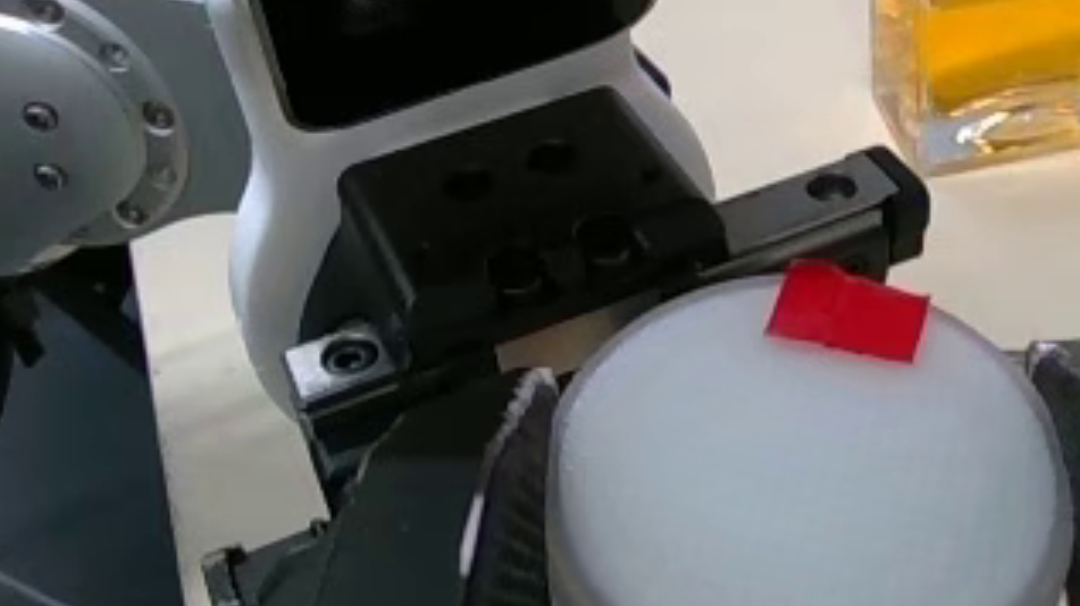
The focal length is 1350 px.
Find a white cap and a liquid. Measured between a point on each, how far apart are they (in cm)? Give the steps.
White cap: at (809, 543), depth ≈ 8.9 cm
Liquid: at (1034, 32), depth ≈ 40.9 cm
Gap in the image plane ≈ 14.3 cm
Depth gap = 40.9 - 8.9 = 32.0 cm
Straight-line distance = sqrt(gap in the image plane^2 + depth gap^2) = sqrt(14.3^2 + 32.0^2) = 35.0 cm
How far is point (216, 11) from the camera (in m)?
0.13
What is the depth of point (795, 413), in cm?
9.6
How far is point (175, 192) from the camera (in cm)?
23.6
